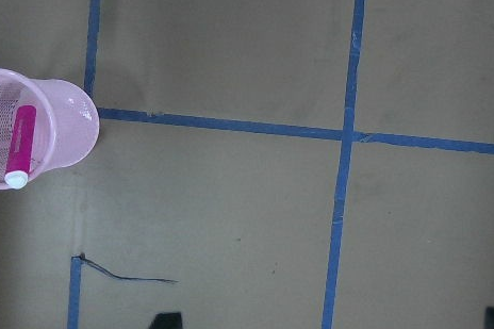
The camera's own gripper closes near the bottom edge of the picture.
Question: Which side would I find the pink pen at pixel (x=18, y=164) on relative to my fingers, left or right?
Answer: left

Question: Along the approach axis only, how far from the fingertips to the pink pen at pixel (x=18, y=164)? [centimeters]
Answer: 20.4 centimeters

